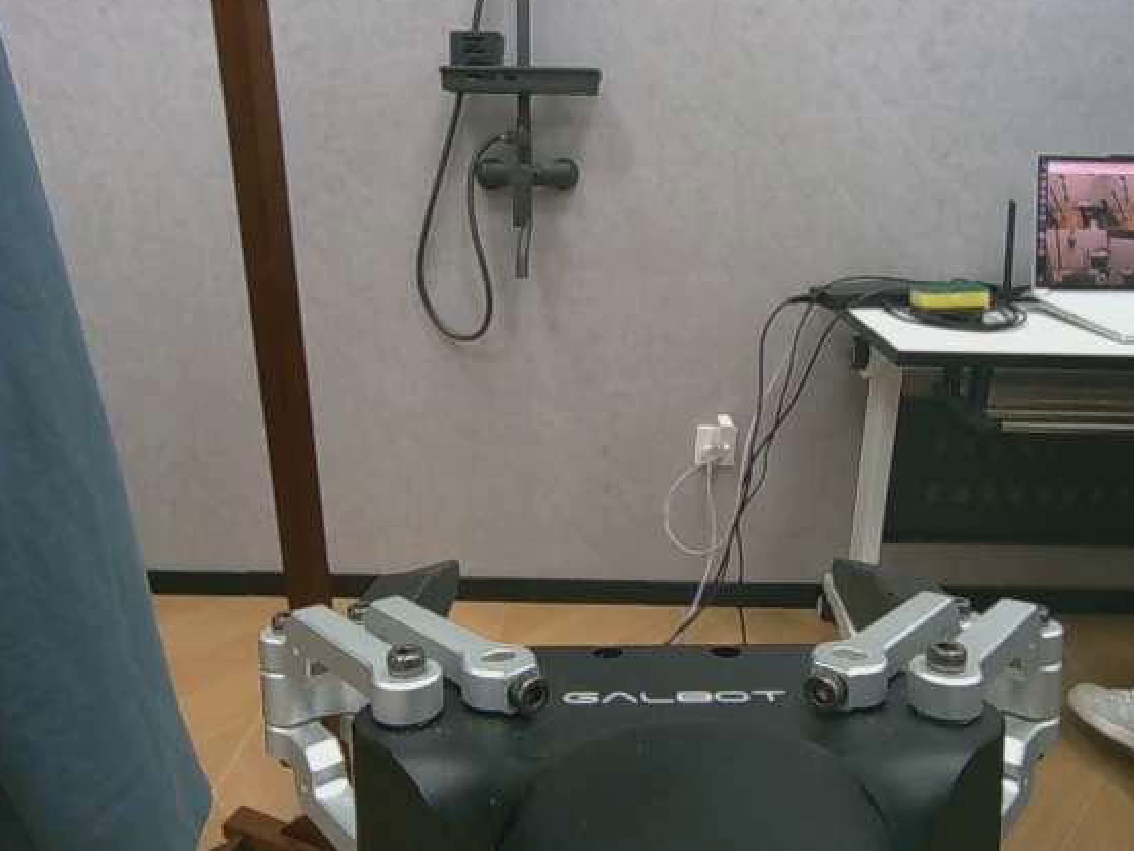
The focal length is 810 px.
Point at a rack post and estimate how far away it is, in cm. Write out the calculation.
Location: (255, 234)
Opposite edges: (242, 248), (291, 242)
Size in pixels = √((291 − 242)² + (248 − 242)²) = 49 px
True size ≈ 4.8 cm
Depth = focal length × true size / size in pixels = 810 × 4.8 / 49 = 79.3 cm
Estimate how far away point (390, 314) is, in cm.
164.5
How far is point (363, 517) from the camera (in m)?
1.785
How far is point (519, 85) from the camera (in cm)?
140.2
